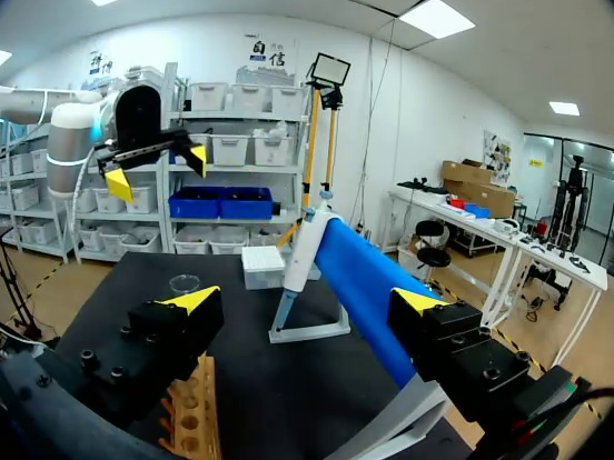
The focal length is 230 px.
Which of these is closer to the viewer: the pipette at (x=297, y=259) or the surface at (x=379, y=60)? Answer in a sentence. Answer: The nearer one is the pipette at (x=297, y=259).
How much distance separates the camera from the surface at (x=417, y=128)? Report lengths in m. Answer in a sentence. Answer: Its depth is about 2.59 m.
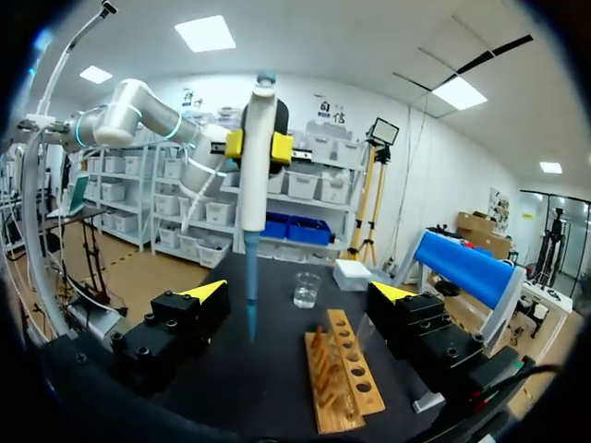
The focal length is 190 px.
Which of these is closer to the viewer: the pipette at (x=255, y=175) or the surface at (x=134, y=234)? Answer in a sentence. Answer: The nearer one is the pipette at (x=255, y=175).
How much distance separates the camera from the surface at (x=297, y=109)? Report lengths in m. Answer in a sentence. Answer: Its depth is about 2.25 m.
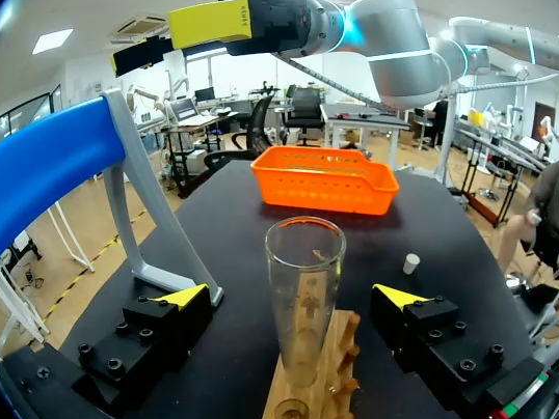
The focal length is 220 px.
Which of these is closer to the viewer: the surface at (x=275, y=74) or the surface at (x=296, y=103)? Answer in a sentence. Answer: The nearer one is the surface at (x=296, y=103).
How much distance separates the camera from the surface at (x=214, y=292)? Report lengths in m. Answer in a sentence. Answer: Its depth is about 0.26 m.
